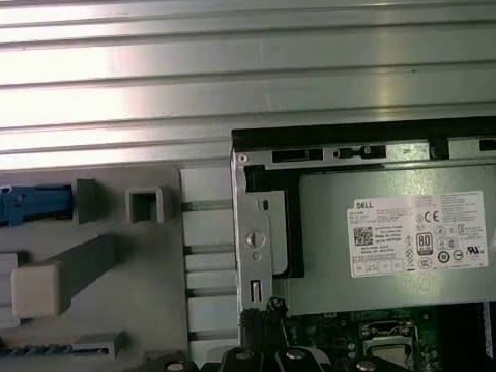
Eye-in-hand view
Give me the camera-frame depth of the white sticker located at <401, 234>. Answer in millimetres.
I'd estimate 224 millimetres.
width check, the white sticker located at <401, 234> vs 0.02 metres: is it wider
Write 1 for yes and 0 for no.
1
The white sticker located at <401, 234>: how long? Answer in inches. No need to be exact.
I'd say 3 inches.
